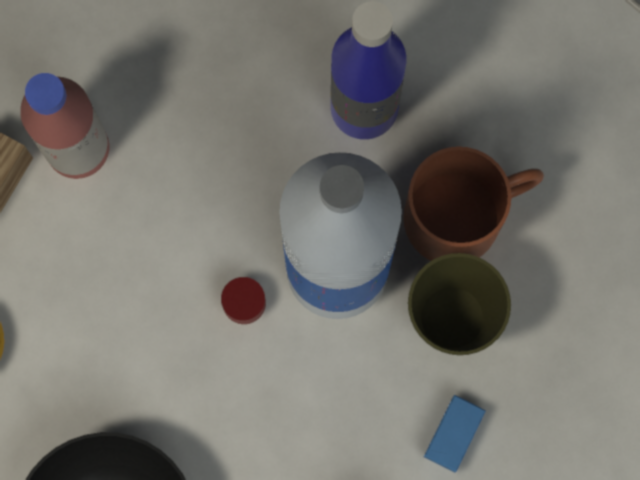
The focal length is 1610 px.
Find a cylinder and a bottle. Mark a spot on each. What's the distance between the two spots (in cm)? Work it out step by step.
Cylinder: at (243, 300), depth ≈ 136.3 cm
Bottle: at (367, 74), depth ≈ 125.6 cm
Gap across the image ≈ 20.7 cm
Depth gap = 136.3 − 125.6 = 10.7 cm
Distance = √(gap across the image² + depth gap²) = √(20.7² + 10.7²) = 23.3 cm
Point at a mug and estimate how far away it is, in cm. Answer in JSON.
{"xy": [461, 202], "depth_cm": 139.9}
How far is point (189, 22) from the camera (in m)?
1.435
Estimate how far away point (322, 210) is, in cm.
111.1
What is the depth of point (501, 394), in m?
1.370
